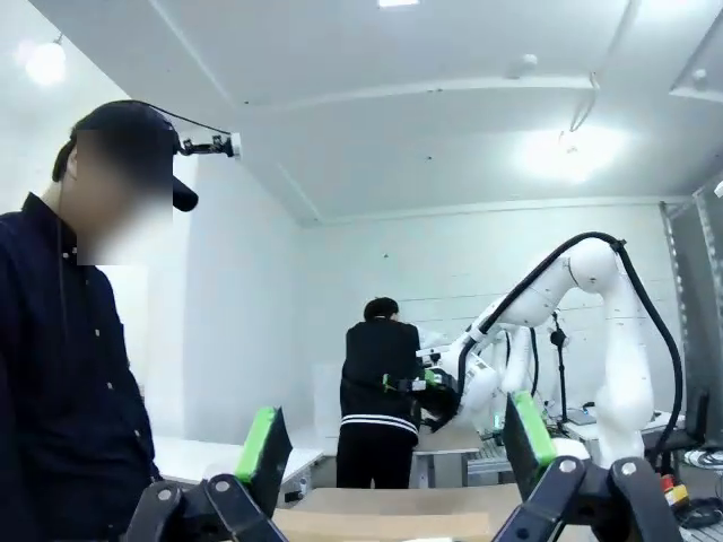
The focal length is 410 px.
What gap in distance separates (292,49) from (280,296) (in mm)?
2103

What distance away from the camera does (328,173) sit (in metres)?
3.143

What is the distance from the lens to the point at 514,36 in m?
1.772

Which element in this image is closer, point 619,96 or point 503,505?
point 503,505

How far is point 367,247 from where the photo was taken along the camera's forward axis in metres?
3.625

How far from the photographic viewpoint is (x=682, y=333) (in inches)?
117.36

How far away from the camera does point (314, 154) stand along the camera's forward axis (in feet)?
9.484

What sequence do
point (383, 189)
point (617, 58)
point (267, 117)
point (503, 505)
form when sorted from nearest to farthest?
1. point (503, 505)
2. point (617, 58)
3. point (267, 117)
4. point (383, 189)

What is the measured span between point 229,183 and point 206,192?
37.8 centimetres

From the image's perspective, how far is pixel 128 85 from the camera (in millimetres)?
1924

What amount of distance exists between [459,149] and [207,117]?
1.787 m

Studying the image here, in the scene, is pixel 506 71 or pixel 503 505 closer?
pixel 503 505

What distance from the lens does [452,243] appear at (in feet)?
11.543

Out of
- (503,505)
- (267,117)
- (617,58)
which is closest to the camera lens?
(503,505)

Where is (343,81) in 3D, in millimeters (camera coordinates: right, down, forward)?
(-151, -1225, 2169)

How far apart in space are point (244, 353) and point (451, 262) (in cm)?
188.0

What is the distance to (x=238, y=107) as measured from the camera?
2314 mm

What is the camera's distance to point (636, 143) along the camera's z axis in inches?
101.31

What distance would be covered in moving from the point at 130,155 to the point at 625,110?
2930 millimetres

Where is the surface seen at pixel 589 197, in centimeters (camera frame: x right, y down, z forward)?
(206.3, -89.1, 339.8)

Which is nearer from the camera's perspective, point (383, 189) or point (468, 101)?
point (468, 101)

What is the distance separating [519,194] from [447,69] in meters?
1.677

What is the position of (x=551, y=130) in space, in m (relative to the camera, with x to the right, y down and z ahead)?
(1.286, -1.140, 2.539)
